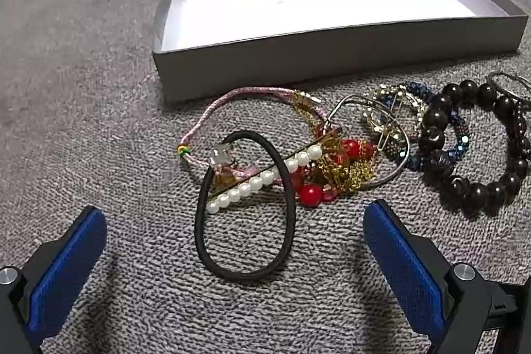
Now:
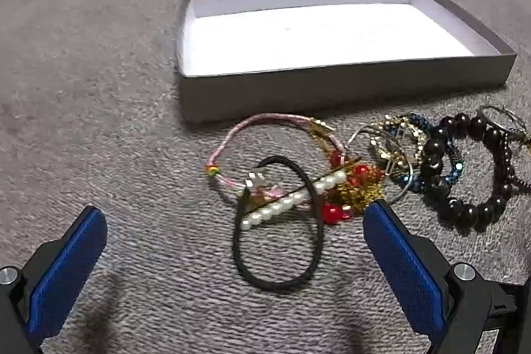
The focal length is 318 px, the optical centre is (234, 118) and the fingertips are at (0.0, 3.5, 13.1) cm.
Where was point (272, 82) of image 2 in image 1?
[251, 53]
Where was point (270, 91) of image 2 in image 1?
[252, 63]
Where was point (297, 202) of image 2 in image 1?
[267, 182]
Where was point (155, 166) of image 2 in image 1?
[131, 148]
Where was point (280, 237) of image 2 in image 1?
[250, 221]
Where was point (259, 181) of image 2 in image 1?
[223, 158]
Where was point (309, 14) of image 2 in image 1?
out of view
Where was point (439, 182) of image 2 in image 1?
[440, 158]
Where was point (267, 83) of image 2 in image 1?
[246, 55]
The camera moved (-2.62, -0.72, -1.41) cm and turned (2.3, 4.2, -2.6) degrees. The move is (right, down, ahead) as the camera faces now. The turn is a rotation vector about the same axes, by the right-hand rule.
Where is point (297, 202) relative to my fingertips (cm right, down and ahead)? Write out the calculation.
Same point in image 1: (267, 182)
Lens distortion: small
Corrected for the turn = (267, 182) rotated by (-2.3, -4.2, 2.6) degrees = (241, 196)
Parallax in x = 241 - 297 = -56 px
Pixels from centre = 241 - 234 = 7 px
Depth = (focal length * move right - pixels from centre * move ahead) / parallax = (318 * (-2.62) - 7 * (-1.41)) / (-56) = (-833.16 - (-9.87)) / (-56) = -823.29 / (-56) = 14.7 cm
Right of the camera = (x - centre x) * depth / focal length = (297 - 234) * 14.7 / 318 = 2.9 cm
Down from the camera = (y - centre y) * depth / focal length = (202 - 118) * 14.7 / 318 = 3.9 cm
Offset = (right, down, depth) - fingertips = (2.9, 3.9, 14.7) - (0.0, 3.5, 13.1) = (2.9, 0.4, 1.6) cm
Between the fingers? maybe
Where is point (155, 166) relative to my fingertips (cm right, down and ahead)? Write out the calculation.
Same point in image 1: (131, 148)
Lens distortion: small
Corrected for the turn = (131, 148) rotated by (-2.3, -4.2, 2.6) degrees = (102, 157)
Parallax in x = 102 - 155 = -53 px
Pixels from centre = 102 - 234 = -132 px
Depth = (focal length * move right - pixels from centre * move ahead) / parallax = (318 * (-2.62) - (-132) * (-1.41)) / (-53) = (-833.16 - 186.12) / (-53) = -1019.28 / (-53) = 19.2 cm
Right of the camera ~ -4.9 cm
Down from the camera ~ 3.0 cm
Offset = (right, down, depth) - fingertips = (-4.9, 3.0, 19.2) - (0.0, 3.5, 13.1) = (-4.9, -0.5, 6.1) cm
Between the fingers? no
